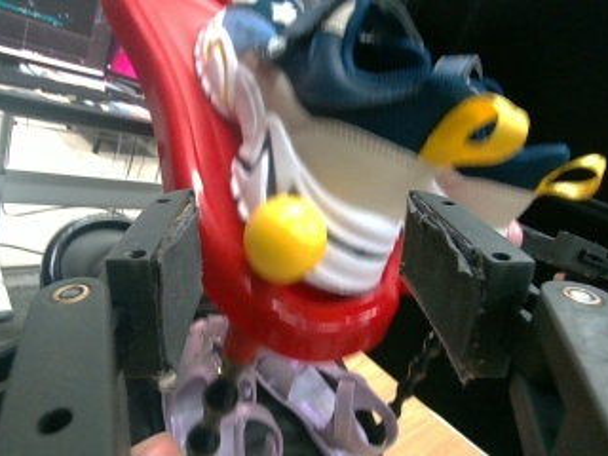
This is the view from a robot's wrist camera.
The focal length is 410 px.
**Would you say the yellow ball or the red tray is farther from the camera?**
the red tray

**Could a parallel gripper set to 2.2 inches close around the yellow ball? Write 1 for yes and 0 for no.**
1

